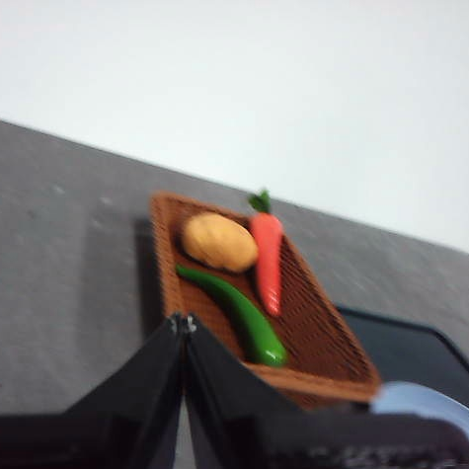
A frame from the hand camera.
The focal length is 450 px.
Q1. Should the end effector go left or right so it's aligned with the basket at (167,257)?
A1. left

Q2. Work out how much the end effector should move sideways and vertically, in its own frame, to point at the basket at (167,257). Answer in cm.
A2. left by 1.5 and down by 9.4

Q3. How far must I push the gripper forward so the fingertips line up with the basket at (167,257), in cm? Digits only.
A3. 27.5

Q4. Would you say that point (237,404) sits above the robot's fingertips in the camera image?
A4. no

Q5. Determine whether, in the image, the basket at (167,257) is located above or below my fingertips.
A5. above

